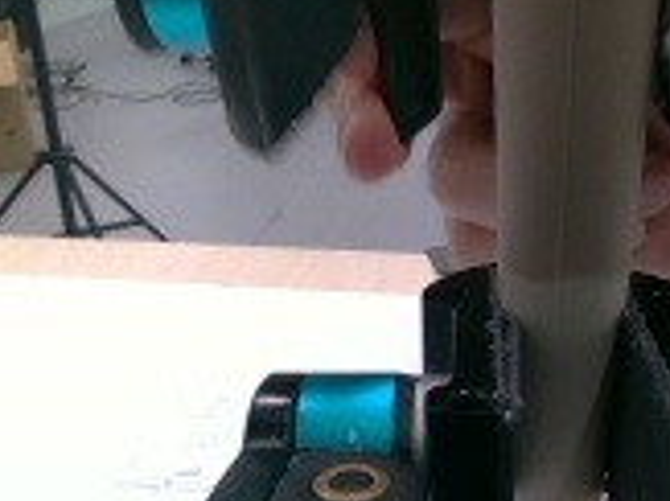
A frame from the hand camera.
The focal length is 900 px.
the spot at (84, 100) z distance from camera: 3.47 meters
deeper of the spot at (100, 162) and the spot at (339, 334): the spot at (100, 162)
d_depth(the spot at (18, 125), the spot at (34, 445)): 2.27 meters
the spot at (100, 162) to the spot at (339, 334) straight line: 2.42 meters
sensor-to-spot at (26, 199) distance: 2.39 meters
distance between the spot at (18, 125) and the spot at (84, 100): 0.80 meters
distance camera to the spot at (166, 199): 2.52 meters
